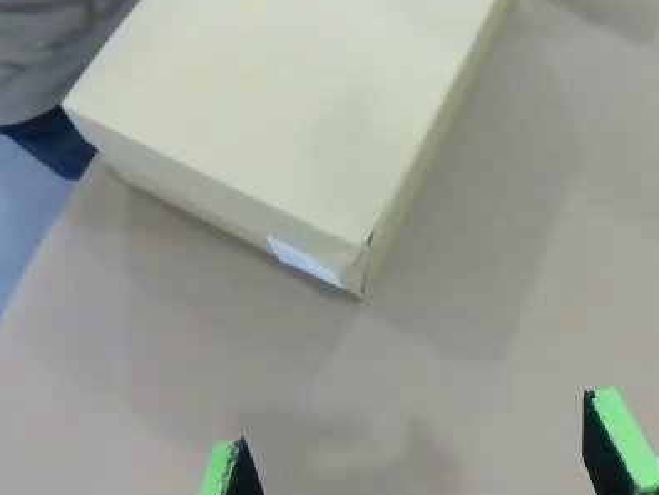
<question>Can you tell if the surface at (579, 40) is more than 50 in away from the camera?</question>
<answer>No.</answer>
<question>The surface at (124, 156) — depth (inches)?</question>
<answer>15.8 in.</answer>
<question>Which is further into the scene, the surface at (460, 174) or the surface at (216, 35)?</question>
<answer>The surface at (460, 174).</answer>
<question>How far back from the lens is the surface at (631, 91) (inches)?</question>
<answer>19.7 in.</answer>
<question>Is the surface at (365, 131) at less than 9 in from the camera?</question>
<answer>No.</answer>
